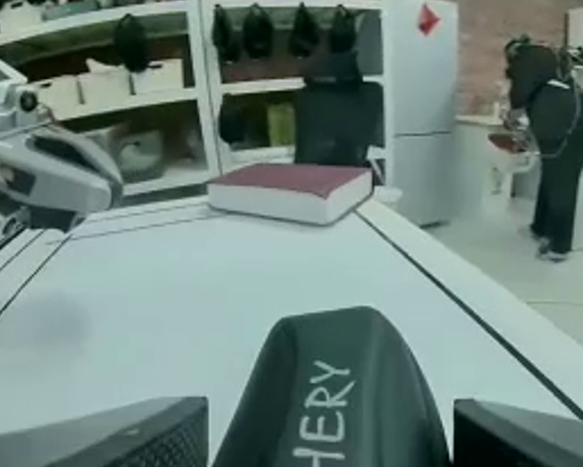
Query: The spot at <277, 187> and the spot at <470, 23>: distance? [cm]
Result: It comes to 309.4 centimetres.
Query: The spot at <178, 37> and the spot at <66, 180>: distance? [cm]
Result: It comes to 225.8 centimetres.
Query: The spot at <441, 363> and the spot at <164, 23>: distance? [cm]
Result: It comes to 206.8 centimetres.
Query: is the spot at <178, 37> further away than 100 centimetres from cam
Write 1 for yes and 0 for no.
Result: 1
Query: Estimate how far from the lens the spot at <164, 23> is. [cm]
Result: The depth is 166.8 centimetres.
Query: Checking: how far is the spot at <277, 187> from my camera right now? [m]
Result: It's 0.474 metres away.
